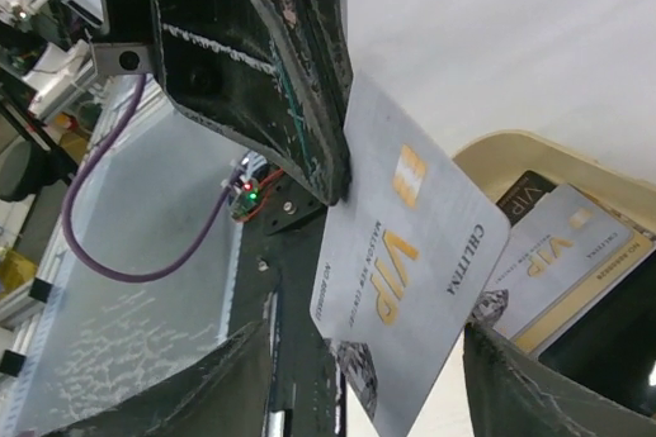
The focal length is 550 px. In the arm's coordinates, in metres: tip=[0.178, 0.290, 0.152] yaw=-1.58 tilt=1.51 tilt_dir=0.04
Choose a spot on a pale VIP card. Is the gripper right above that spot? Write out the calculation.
Pale VIP card: pixel (416, 229)
Spot straight below the gripper: (365, 330)
Gap right in the image: about 0.035 m
Gap up in the image: about -0.002 m
Image right, in the arm's axes = (cos(yaw), sin(yaw)) = (cos(-1.58), sin(-1.58)) = (-0.009, -1.000)
Image up, in the arm's axes = (-sin(yaw), cos(yaw)) = (1.000, -0.009)
Move = gap right * image right + gap up * image up = 0.035 * (-0.009, -1.000) + (-0.002) * (1.000, -0.009) = (-0.002, -0.035) m
Target = tip + move = (0.178, 0.290) + (-0.002, -0.035) = (0.176, 0.255) m
Length of the move = sqrt((-0.002)^2 + (-0.035)^2) = 0.035 m
Lined up (within 0.02 m)? 0.035 >= 0.02, so no
